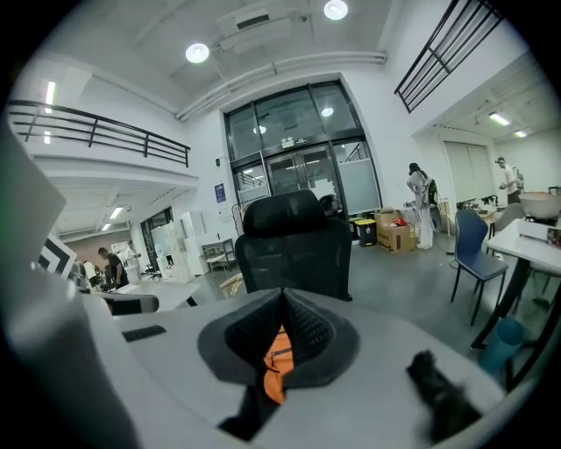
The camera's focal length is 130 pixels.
- Please tell me the depth of pixel (334, 184) as seen from the camera. Answer in m. Use a full sentence.
- In camera coordinates, pixel (334, 184) has a depth of 2.95 meters.
- Distance of pixel (206, 166) from camera < 2.4 meters?
- no
- Which sits in front relative to the camera, pixel (391, 188) or pixel (332, 117)? Use a full sentence.
- In this photo, of pixel (391, 188) and pixel (332, 117), the one closer to the camera is pixel (391, 188).
